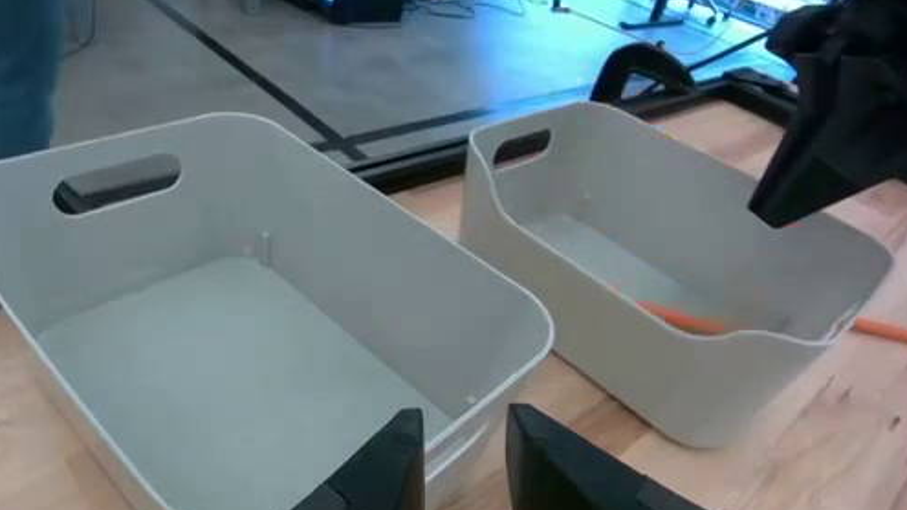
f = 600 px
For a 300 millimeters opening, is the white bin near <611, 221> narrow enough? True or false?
true
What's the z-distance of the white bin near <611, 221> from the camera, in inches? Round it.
16 inches
